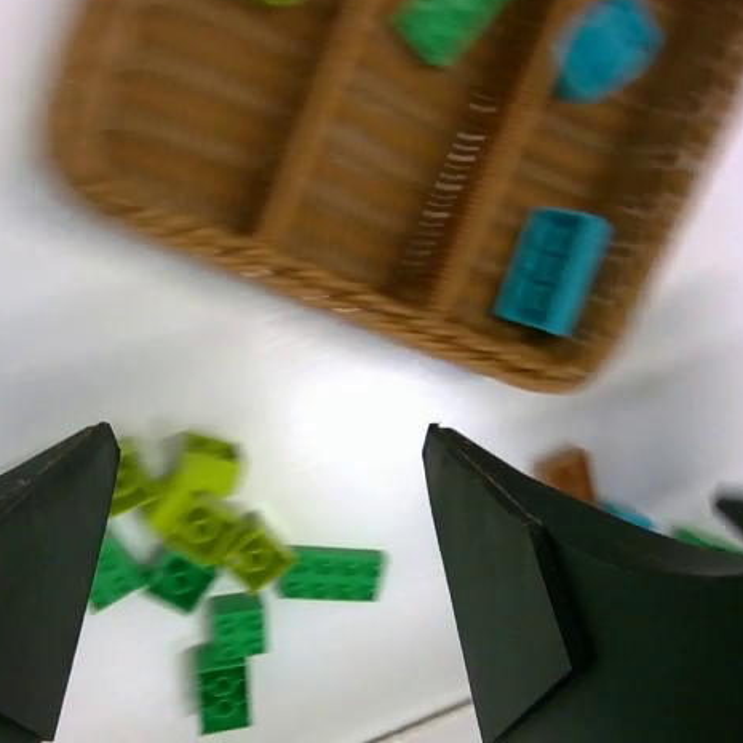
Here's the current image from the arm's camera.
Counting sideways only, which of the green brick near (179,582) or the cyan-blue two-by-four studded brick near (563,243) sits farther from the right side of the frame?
the green brick
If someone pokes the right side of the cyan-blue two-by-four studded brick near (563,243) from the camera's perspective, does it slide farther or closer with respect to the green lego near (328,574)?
closer
